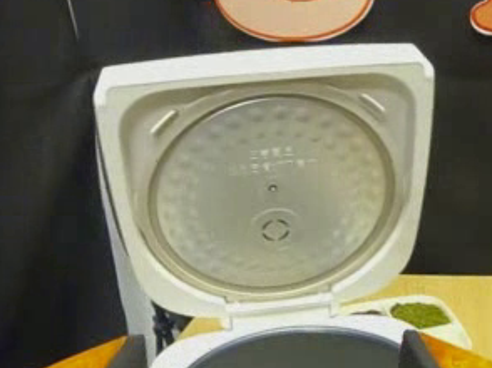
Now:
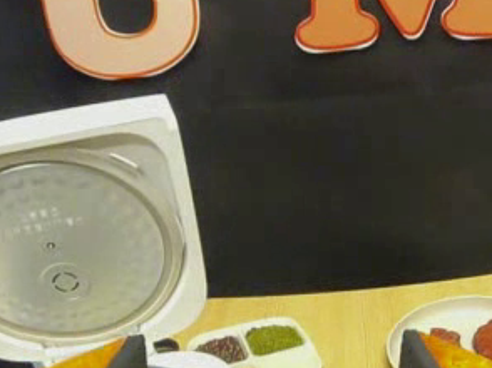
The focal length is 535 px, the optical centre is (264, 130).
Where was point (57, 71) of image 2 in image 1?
[217, 28]
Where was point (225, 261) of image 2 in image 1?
hidden
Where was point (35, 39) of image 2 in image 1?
out of view
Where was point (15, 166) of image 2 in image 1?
[260, 97]
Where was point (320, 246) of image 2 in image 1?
[463, 229]
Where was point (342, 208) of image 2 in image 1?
out of view
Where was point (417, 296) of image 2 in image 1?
out of view
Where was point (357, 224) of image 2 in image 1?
out of view
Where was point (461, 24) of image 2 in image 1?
out of view
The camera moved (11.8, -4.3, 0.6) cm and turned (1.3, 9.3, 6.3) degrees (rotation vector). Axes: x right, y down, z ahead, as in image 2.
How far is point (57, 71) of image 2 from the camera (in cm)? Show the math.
Same point in image 1: (217, 28)
Lens distortion: too large to triangulate
Depth ≈ 95.7 cm
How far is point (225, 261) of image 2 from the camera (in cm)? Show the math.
Same point in image 1: hidden, so can't triangulate
Depth ≈ 93.5 cm
